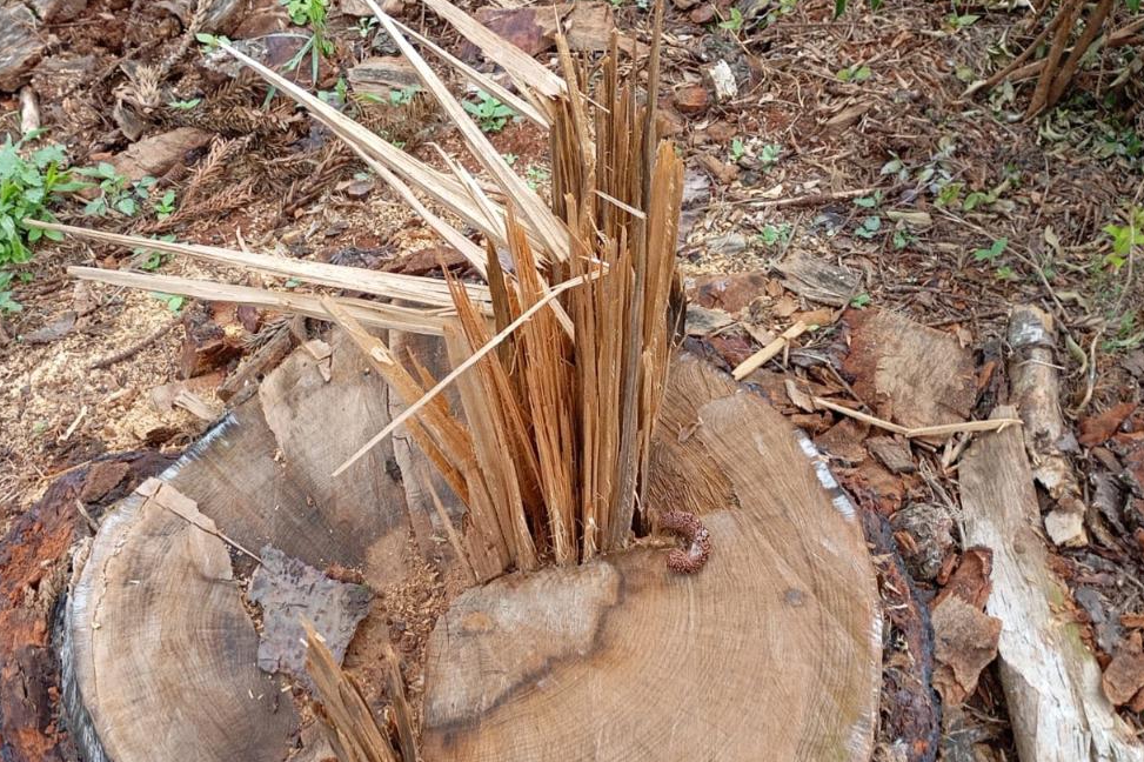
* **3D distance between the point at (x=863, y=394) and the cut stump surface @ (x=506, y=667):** 53.3 cm.
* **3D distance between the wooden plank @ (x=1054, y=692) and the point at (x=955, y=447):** 24.7 cm.
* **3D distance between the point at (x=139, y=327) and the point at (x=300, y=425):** 44.9 cm.
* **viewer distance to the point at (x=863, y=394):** 111.2 cm.
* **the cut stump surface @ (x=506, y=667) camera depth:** 79.5 cm.
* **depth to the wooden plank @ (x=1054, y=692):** 95.5 cm.
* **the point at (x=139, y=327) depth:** 127.0 cm.
